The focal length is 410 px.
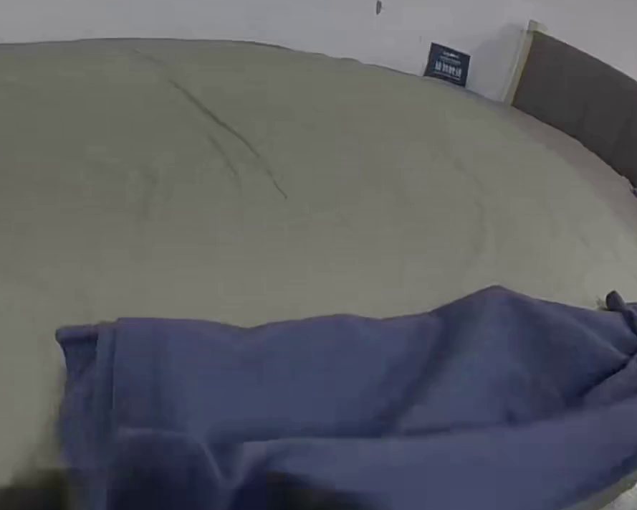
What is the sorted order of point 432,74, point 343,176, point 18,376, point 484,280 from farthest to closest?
point 432,74
point 343,176
point 484,280
point 18,376

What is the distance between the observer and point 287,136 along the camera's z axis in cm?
46.7

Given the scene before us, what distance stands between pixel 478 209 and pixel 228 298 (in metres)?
0.347

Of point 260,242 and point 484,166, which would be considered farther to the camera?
point 484,166

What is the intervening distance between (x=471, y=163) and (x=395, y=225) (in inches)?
12.28

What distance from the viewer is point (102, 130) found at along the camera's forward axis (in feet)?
1.233

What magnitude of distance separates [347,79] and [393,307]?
0.690 metres

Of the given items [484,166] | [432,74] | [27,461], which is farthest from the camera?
[432,74]

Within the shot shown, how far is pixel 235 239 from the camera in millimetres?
289

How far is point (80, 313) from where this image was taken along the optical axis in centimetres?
19.7

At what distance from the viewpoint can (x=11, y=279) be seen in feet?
0.644

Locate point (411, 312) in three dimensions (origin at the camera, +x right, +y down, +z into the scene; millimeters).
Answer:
(67, 38, 287)

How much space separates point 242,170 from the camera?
37.3 cm

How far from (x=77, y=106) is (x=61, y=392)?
0.397 metres

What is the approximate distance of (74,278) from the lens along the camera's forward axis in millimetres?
214

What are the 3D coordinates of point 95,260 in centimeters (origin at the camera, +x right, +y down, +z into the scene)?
(-14.0, 0.1, 23.2)

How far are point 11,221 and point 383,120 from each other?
557 millimetres

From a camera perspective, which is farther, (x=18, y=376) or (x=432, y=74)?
(x=432, y=74)

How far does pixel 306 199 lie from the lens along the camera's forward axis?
36.2 cm

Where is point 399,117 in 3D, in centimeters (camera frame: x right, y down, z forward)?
(14.9, -23.4, 68.9)

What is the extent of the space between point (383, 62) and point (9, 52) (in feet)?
3.531

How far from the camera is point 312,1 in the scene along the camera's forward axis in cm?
107.5

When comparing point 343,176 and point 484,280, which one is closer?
point 484,280
